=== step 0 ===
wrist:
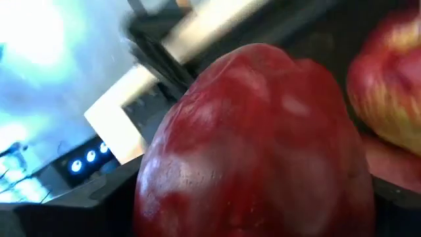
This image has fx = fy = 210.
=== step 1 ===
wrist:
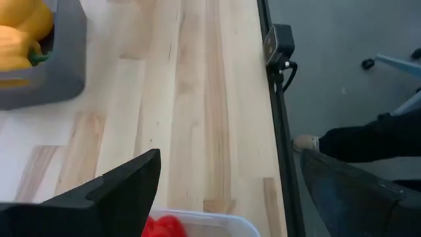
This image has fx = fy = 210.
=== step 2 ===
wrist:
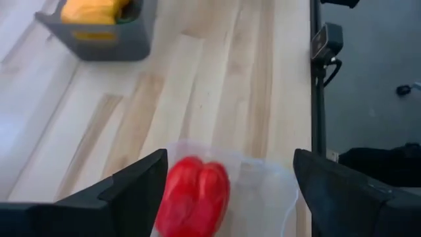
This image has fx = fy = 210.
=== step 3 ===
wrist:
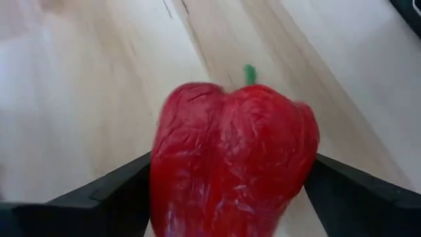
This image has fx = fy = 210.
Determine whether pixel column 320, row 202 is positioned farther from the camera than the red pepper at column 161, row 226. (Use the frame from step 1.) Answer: No
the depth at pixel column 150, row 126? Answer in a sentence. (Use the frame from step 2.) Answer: The camera sees pixel column 150, row 126 at a depth of 30.6 cm.
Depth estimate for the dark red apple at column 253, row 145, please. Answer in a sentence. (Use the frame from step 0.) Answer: The estimated depth of the dark red apple at column 253, row 145 from the camera is 5.6 cm.
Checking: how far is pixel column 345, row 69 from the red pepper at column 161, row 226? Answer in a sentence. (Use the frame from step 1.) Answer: Between pixel column 345, row 69 and the red pepper at column 161, row 226, the distance is 153.3 cm.
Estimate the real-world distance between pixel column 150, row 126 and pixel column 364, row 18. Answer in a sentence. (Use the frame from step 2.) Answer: Going straight from pixel column 150, row 126 to pixel column 364, row 18 covers 192.4 cm.
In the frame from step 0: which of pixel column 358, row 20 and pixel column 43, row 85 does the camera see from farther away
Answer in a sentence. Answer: Of pixel column 358, row 20 and pixel column 43, row 85, the one farther from the camera is pixel column 43, row 85.
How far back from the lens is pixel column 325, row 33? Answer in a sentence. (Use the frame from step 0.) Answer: The camera sees pixel column 325, row 33 at a depth of 13.2 cm.
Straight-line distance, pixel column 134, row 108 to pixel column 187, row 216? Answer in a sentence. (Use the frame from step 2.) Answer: The distance of pixel column 134, row 108 from pixel column 187, row 216 is about 18.5 cm.
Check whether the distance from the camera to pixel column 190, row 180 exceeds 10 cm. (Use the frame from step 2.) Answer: Yes
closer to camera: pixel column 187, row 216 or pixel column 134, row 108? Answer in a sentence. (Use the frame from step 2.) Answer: Between pixel column 187, row 216 and pixel column 134, row 108, the lens is nearest to pixel column 187, row 216.
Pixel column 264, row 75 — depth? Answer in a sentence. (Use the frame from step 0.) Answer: The distance from the camera to pixel column 264, row 75 is 6.7 cm.
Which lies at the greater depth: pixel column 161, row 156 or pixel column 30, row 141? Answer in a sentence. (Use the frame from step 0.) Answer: Between pixel column 161, row 156 and pixel column 30, row 141, the more distant from the lens is pixel column 30, row 141.
